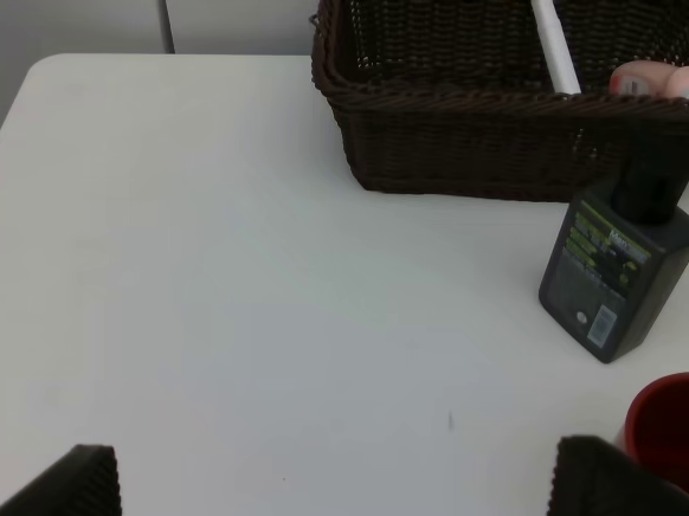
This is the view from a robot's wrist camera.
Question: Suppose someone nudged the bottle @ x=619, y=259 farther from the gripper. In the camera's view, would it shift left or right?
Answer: right

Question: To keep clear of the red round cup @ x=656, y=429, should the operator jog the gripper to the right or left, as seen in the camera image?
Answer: left

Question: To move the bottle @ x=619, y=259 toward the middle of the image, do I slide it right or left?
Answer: left

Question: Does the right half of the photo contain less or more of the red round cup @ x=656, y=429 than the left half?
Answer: more

